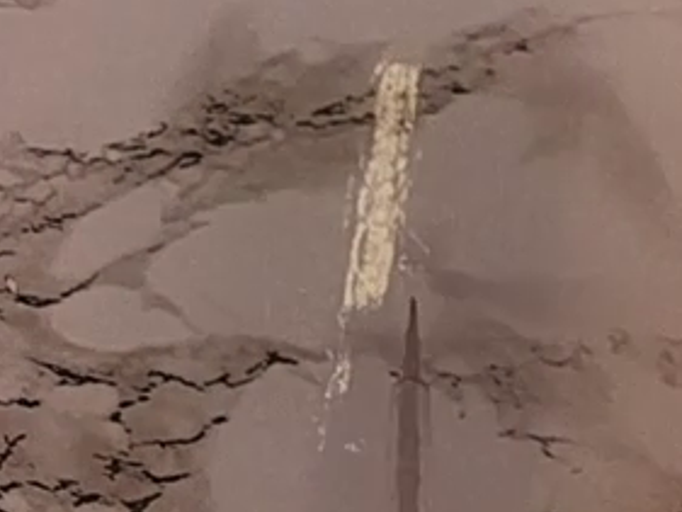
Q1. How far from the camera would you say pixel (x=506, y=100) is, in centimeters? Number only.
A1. 15.7

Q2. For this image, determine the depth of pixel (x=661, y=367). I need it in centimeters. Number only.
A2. 15.0

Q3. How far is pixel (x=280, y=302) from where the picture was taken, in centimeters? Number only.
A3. 15.6

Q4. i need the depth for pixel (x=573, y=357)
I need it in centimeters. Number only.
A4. 15.1

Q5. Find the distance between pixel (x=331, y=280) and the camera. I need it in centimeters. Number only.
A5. 15.6

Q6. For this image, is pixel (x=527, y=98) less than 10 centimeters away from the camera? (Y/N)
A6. N

